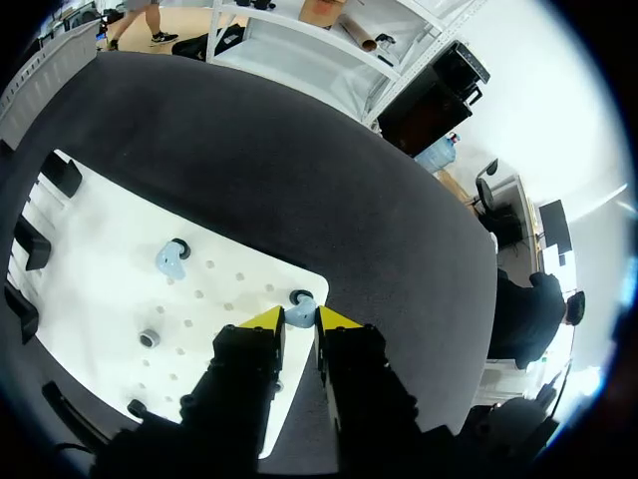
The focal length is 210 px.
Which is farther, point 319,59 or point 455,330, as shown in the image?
point 319,59

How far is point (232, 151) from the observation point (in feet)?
0.493

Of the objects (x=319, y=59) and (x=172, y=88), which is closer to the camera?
(x=172, y=88)

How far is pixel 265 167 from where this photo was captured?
158 millimetres

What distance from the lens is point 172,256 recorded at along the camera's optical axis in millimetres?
89

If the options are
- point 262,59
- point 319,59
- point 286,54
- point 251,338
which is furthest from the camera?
point 319,59

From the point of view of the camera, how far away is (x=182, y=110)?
0.142 meters

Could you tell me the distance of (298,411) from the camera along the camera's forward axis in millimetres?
113

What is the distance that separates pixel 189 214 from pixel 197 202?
1.0cm

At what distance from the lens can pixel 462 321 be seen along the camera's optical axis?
8.00 inches

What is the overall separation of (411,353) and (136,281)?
0.233 meters

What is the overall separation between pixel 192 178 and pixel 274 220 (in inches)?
2.70

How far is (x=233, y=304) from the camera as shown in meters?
0.118

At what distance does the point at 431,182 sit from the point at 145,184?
31.5 centimetres

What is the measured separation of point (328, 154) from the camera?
7.30 inches

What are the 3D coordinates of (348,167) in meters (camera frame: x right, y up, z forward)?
(0.039, 0.062, 0.190)

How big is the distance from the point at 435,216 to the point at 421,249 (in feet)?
0.199

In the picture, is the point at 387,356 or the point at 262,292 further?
the point at 387,356

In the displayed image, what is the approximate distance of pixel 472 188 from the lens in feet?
5.401

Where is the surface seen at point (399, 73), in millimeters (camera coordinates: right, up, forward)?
(484, 837, 789)

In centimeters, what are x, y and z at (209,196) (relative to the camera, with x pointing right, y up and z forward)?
(-6.8, 2.6, 13.5)

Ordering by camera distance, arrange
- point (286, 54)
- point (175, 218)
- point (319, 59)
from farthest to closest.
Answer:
point (319, 59)
point (286, 54)
point (175, 218)
